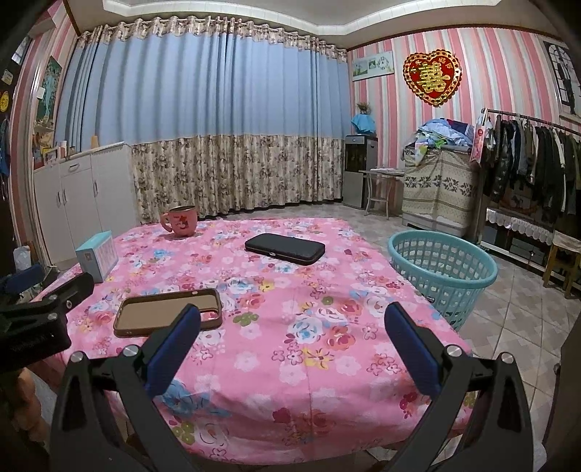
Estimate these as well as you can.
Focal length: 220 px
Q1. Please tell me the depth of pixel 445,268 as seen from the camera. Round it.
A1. Approx. 18 inches

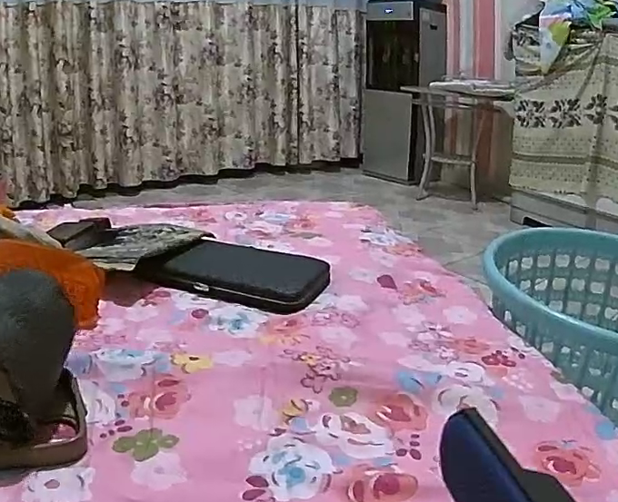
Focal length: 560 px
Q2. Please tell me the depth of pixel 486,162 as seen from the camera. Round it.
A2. Approx. 111 inches

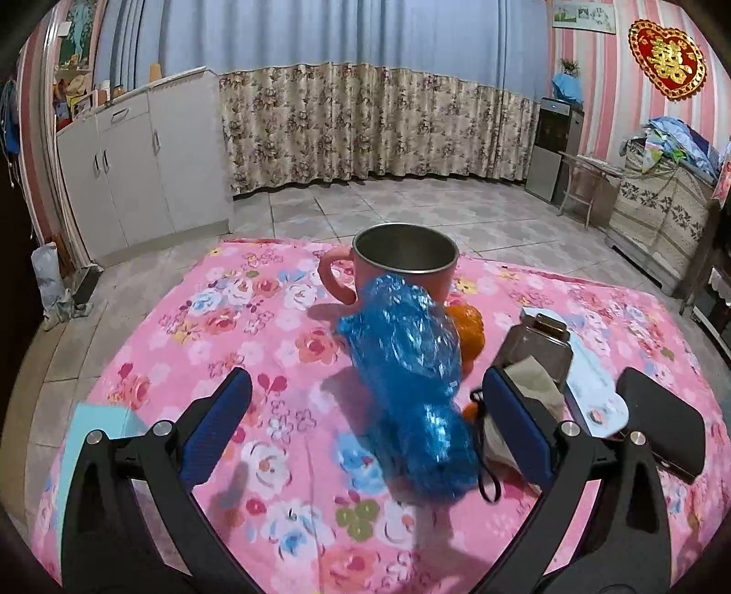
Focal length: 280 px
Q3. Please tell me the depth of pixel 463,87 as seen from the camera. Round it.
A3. Approx. 72 inches

